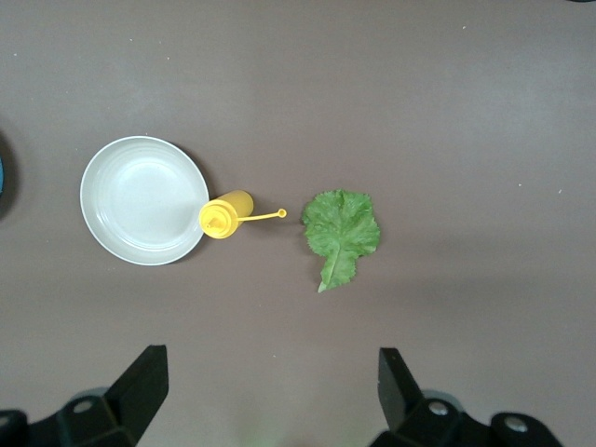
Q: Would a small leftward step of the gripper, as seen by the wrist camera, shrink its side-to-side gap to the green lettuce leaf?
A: no
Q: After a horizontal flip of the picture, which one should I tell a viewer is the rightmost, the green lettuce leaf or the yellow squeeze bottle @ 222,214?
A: the yellow squeeze bottle
